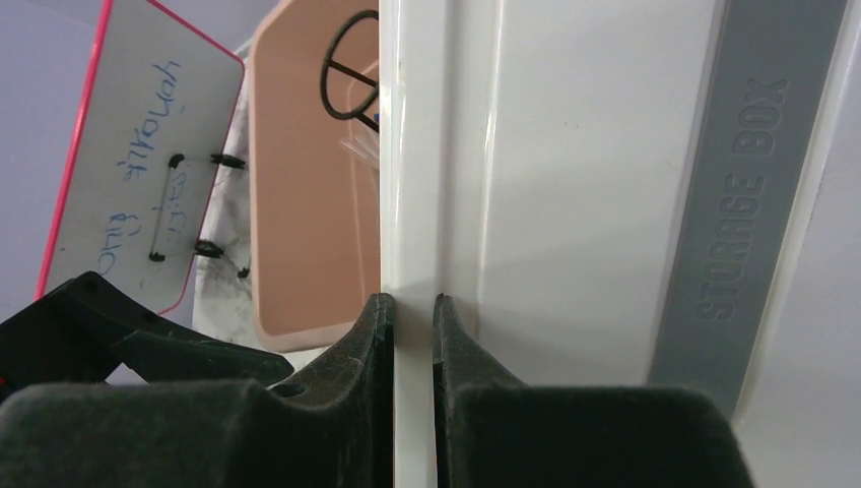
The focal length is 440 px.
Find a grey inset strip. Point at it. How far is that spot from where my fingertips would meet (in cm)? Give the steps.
Where the fingertips would meet: at (417, 302), depth ~ 14.9 cm
Grey inset strip: at (779, 36), depth ~ 11.7 cm
Forward = object depth - fingertip depth = 11.7 - 14.9 = -3.2 cm
Right of the fingertips ~ 9.8 cm
Down from the fingertips ~ -7.5 cm
Straight-line distance = sqrt(forward**2 + right**2 + down**2) = sqrt((-3.2)**2 + 9.8**2 + (-7.5)**2) = 12.7 cm
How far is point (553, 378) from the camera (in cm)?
14.7
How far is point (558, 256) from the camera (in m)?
0.136
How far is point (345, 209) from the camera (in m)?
0.424
